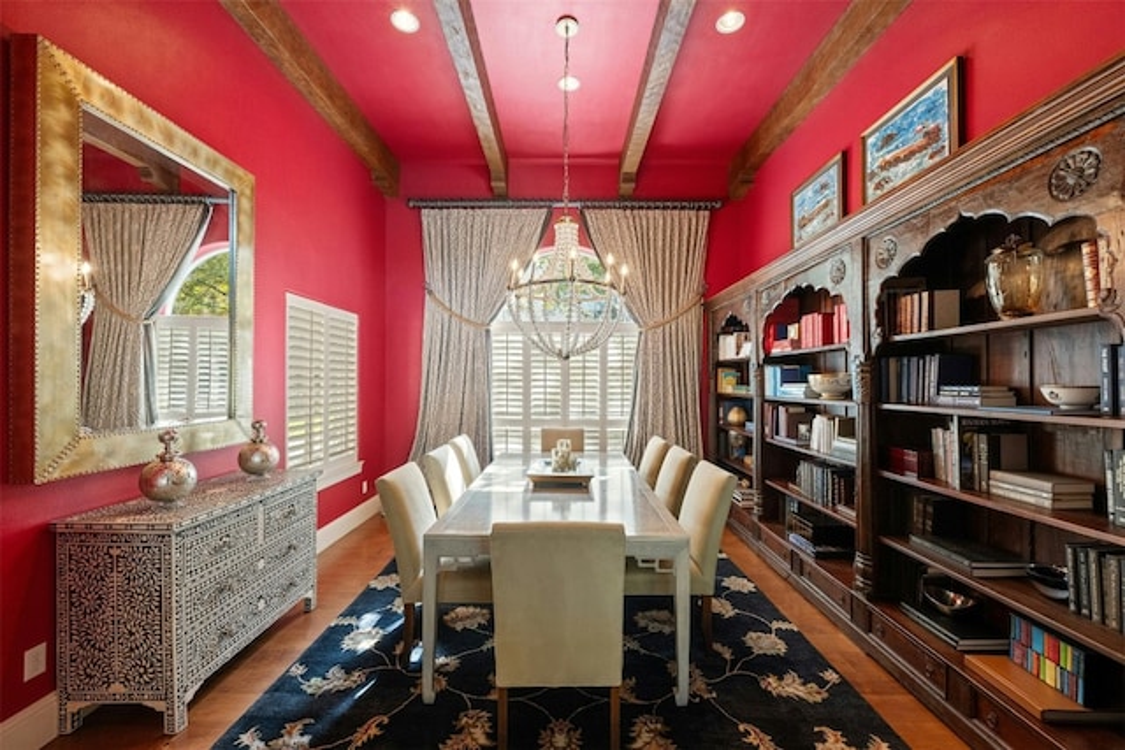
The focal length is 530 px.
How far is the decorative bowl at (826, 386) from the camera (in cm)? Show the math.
Edge pixels: (808, 386), (851, 385)
Real span ≈ 25.8 cm
Apparent span = sqrt((851 - 808)^2 + (386 - 385)^2) = 43 px
Depth = focal length * real span / apparent span = 530 * 25.8 / 43 = 318.0 cm
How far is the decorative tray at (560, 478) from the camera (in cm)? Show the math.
Edge pixels: (526, 473), (593, 473)
Real span ≈ 39.0 cm
Apparent span = 593 - 526 = 67 px
Depth = focal length * real span / apparent span = 530 * 39.0 / 67 = 308.5 cm
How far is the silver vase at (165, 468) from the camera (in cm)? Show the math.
Edge pixels: (168, 428), (168, 505)
Real span ≈ 31.8 cm
Apparent span = 505 - 428 = 77 px
Depth = focal length * real span / apparent span = 530 * 31.8 / 77 = 218.9 cm
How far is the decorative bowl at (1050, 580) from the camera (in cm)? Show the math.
Edge pixels: (1027, 576), (1067, 576)
Real span ≈ 14.4 cm
Apparent span = 1067 - 1027 = 40 px
Depth = focal length * real span / apparent span = 530 * 14.4 / 40 = 190.8 cm
